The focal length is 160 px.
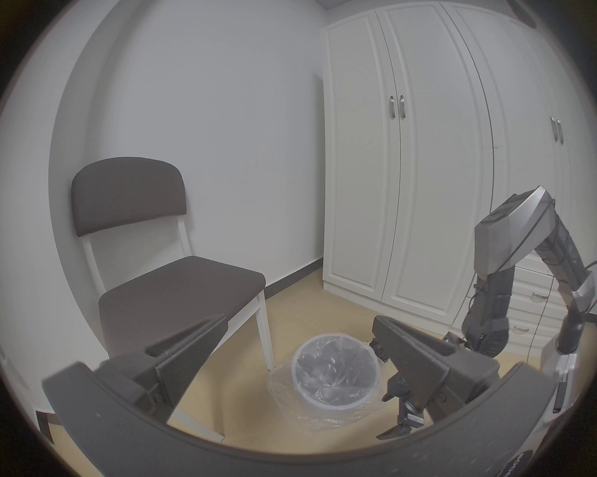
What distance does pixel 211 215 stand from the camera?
2.125ft

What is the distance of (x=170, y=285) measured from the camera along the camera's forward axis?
34.0 cm

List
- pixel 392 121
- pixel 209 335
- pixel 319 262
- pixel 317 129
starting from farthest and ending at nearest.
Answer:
1. pixel 319 262
2. pixel 317 129
3. pixel 392 121
4. pixel 209 335

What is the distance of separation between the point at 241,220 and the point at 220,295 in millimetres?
503

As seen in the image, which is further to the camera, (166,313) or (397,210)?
(397,210)

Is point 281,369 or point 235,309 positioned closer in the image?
point 235,309

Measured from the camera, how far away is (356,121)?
25.82 inches

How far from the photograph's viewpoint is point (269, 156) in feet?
2.642

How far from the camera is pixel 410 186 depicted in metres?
0.585

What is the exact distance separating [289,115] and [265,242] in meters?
0.787

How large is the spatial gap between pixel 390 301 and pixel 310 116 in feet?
4.210

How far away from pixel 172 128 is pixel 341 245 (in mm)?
975

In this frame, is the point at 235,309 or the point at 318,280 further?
the point at 318,280

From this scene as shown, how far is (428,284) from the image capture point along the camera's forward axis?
1.999ft

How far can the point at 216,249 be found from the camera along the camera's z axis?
693 millimetres

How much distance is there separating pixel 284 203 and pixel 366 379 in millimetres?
910

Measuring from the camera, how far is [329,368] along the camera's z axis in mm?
403

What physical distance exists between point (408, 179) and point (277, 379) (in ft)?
2.836

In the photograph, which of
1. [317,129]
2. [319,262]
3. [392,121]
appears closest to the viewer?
[392,121]

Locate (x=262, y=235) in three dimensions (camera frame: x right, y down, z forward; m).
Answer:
(-0.203, -0.019, 0.880)

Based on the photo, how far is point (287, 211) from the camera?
986mm

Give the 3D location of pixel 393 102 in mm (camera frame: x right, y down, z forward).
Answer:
(421, -605, 511)

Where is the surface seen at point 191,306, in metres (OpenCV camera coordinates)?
(-0.223, 0.139, 0.279)
